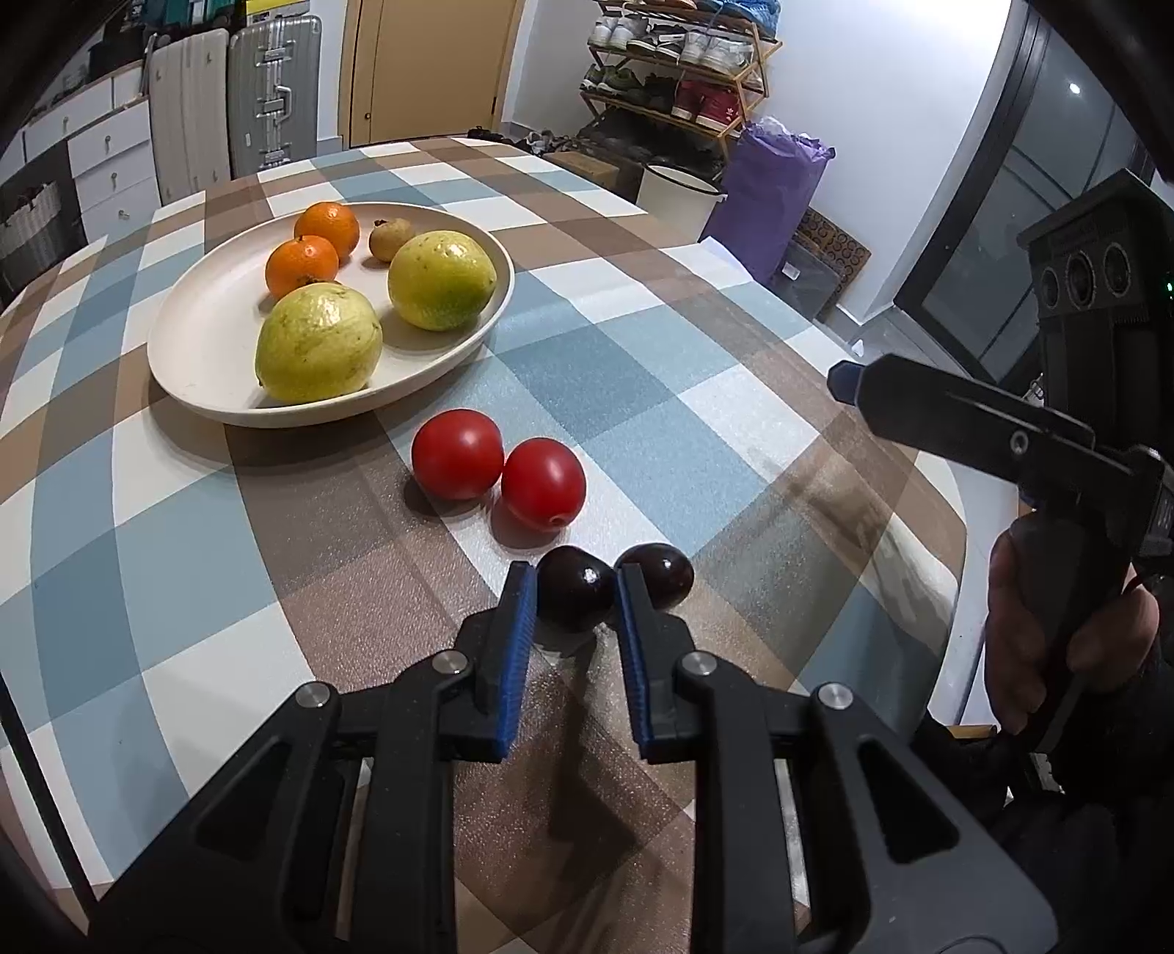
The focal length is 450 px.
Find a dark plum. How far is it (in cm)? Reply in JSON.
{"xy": [577, 584], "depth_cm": 12.6}
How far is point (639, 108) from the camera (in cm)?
122.0
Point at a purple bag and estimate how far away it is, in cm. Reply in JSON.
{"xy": [772, 177], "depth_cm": 101.8}
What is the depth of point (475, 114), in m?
1.907
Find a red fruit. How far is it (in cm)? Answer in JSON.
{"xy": [544, 481], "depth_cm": 14.1}
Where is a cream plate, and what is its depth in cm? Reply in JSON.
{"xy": [202, 346], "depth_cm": 16.5}
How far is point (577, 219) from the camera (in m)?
0.345
